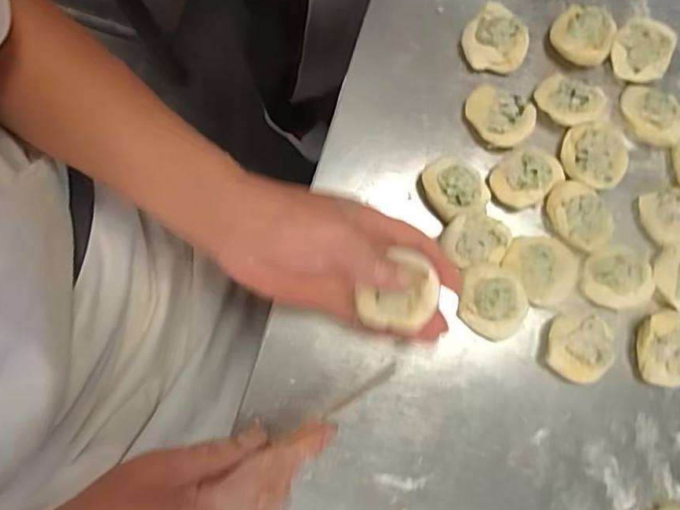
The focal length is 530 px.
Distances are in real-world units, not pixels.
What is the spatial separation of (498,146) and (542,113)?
0.179ft

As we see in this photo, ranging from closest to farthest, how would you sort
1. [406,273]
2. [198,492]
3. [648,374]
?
[198,492], [406,273], [648,374]

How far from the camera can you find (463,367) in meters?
0.431

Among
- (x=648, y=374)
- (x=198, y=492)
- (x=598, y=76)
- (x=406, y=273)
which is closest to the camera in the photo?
(x=198, y=492)

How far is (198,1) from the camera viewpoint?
1.369 m

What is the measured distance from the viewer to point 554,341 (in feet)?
1.359

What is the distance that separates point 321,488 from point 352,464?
28 millimetres

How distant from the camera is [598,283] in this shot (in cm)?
41.5

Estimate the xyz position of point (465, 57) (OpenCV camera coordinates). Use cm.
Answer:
(11.1, -17.5, 44.9)

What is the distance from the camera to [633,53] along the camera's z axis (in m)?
0.433

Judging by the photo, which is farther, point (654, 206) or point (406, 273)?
point (654, 206)

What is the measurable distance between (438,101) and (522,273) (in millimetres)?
165

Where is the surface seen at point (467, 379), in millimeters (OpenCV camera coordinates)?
(104, 98, 429)

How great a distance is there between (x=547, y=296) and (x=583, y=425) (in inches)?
4.19

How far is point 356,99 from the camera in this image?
0.447 m

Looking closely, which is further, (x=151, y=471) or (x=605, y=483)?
(x=605, y=483)

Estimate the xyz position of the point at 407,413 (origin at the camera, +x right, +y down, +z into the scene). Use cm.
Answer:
(5.4, 12.3, 42.7)

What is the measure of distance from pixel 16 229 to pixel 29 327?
0.188 ft

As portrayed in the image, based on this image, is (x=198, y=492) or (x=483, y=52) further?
(x=483, y=52)

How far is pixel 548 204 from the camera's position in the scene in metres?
0.428

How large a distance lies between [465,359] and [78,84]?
346 millimetres

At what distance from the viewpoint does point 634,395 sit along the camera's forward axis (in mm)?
423

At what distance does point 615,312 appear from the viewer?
16.84 inches
